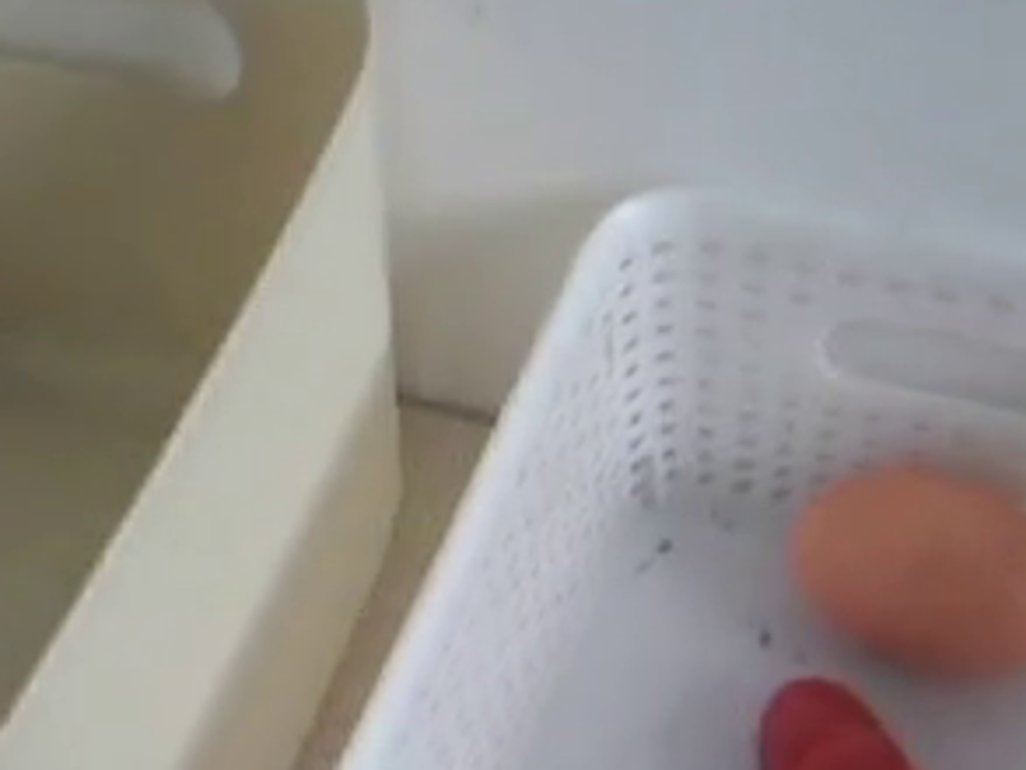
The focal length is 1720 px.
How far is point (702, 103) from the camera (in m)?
0.326
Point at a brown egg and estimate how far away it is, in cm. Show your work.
Location: (922, 561)
Edge pixels: (908, 666), (970, 480)
Size in pixels = √((970 − 908)² + (666 − 480)²) = 196 px
Physical size ≈ 4.1 cm
Depth = focal length × physical size ÷ size in pixels = 1720 × 4.1 ÷ 196 = 36.0 cm
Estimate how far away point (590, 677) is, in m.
0.375
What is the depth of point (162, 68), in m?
0.367
